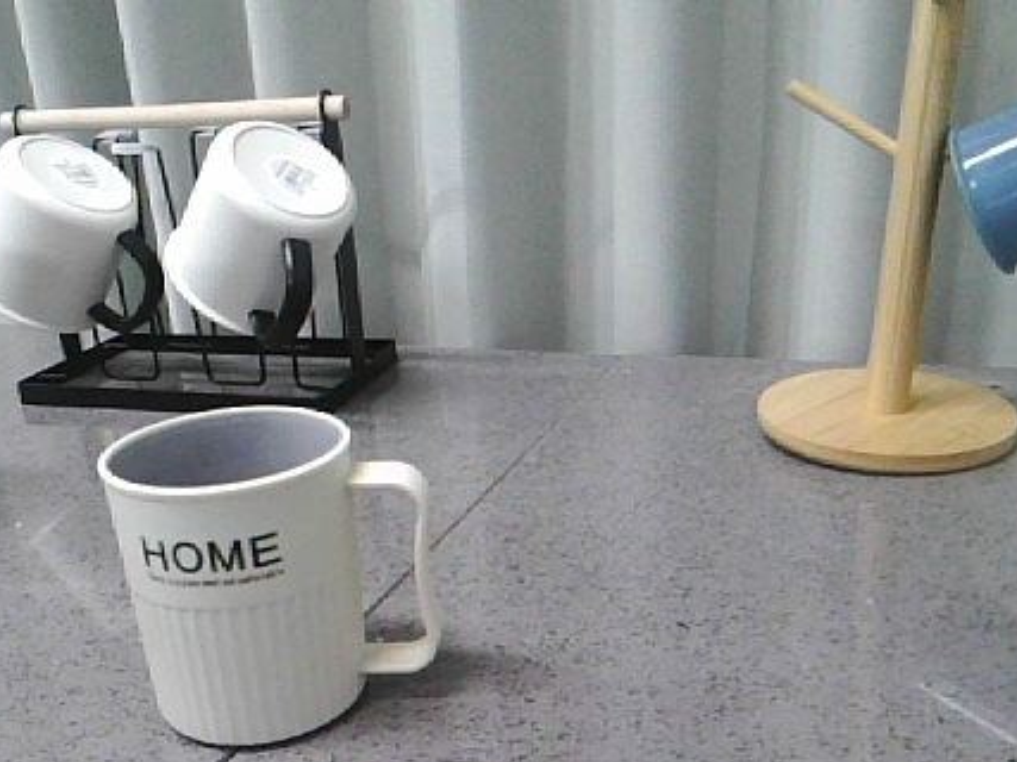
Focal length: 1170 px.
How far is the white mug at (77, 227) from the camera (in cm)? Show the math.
Actual size: about 10.9 cm
Endpoints: (38, 327), (104, 159)
Apparent size = sqrt((104 - 38)^2 + (327 - 159)^2) = 180 px
Depth = focal length * actual size / apparent size = 1170 * 10.9 / 180 = 70.8 cm
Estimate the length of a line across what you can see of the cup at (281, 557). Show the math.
Actual size: about 11.6 cm
Endpoints: (244, 408), (323, 722)
Apparent size = sqrt((323 - 244)^2 + (722 - 408)^2) = 324 px
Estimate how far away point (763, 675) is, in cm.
41.7
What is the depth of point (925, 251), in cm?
57.6
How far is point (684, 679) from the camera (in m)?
0.42
